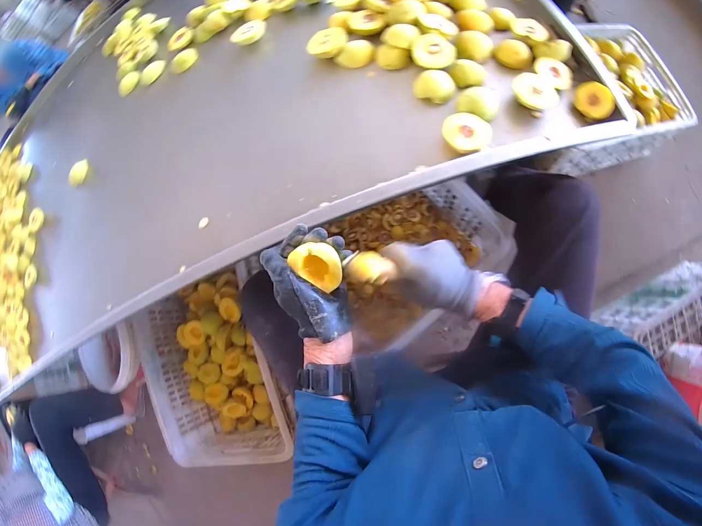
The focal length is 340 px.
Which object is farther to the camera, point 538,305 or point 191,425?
point 191,425

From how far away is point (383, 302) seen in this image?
0.773 meters

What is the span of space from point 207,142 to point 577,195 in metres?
0.614

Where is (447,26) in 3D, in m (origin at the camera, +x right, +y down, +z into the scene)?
(0.151, -0.419, 0.461)

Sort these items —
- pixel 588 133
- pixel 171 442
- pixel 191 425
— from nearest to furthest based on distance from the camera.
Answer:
pixel 588 133 < pixel 171 442 < pixel 191 425

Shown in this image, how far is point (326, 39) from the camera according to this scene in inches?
19.59

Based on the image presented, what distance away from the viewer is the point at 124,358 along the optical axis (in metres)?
0.729

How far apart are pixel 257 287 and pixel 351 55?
0.422 m

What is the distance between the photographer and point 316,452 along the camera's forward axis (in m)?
0.321

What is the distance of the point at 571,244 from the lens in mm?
384

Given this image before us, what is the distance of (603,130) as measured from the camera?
368 millimetres

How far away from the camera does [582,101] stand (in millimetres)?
405

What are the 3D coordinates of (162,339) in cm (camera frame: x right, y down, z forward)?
(-50.1, 18.5, 76.3)

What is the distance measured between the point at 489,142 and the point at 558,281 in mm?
216

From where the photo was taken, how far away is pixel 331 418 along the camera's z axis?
13.37 inches

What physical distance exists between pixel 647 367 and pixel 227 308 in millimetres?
830

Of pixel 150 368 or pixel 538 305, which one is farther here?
pixel 150 368

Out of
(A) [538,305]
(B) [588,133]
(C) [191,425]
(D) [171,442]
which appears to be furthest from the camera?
(C) [191,425]

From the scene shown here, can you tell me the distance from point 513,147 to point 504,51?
0.705 feet

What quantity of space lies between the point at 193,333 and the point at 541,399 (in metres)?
0.802

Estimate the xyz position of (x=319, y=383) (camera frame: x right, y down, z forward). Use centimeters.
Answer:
(-3.6, 13.0, 34.8)

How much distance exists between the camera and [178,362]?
80.4 cm
